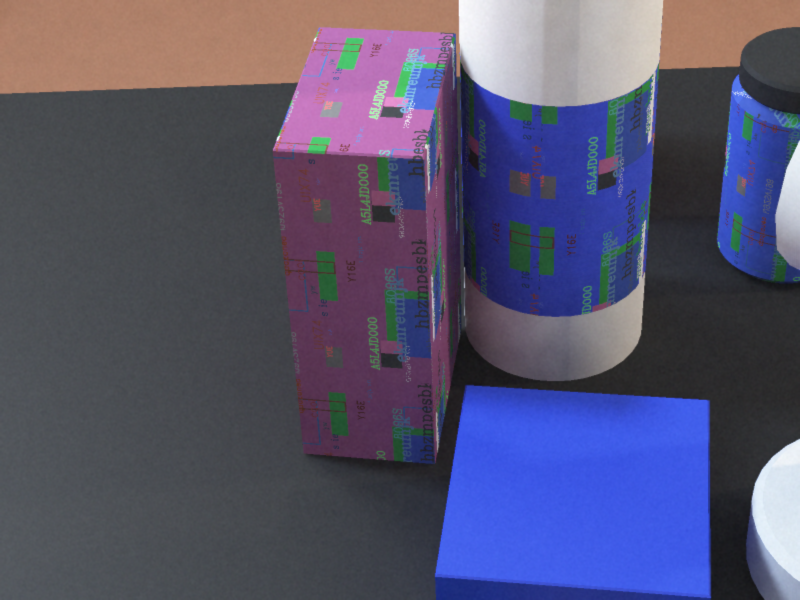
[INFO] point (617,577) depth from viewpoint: 0.642 m.
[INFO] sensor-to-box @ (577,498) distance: 0.676 m.
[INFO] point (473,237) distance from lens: 0.788 m.
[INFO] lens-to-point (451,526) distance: 0.666 m.
